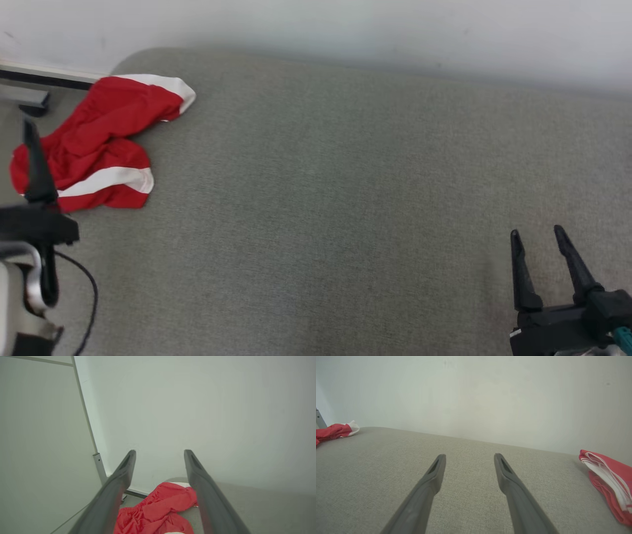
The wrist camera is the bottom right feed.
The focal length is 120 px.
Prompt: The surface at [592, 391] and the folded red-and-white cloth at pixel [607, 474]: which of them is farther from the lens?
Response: the surface at [592, 391]

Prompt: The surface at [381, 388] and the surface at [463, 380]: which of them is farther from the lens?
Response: the surface at [381, 388]

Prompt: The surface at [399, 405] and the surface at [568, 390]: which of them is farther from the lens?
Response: the surface at [399, 405]

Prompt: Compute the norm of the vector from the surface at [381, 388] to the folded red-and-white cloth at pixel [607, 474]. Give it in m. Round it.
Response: ~0.91 m

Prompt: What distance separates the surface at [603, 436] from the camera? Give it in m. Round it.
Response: ~0.43 m

